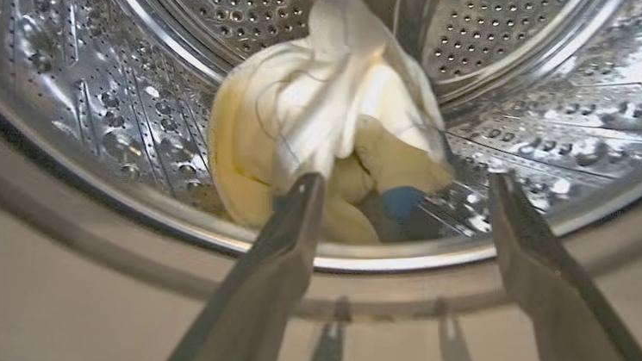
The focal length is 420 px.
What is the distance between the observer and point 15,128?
19.2 cm

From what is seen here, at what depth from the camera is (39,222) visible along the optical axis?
7.11 inches

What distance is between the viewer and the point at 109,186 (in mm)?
207

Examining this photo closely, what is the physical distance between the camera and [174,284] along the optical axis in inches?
7.46

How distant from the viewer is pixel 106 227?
19.9 centimetres

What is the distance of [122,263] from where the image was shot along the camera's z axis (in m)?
0.19

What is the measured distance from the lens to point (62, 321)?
6.33 inches

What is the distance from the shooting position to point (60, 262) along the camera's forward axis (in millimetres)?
176

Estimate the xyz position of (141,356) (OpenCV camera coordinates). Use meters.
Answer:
(-0.059, 0.059, 0.162)

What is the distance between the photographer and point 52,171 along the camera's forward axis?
200mm
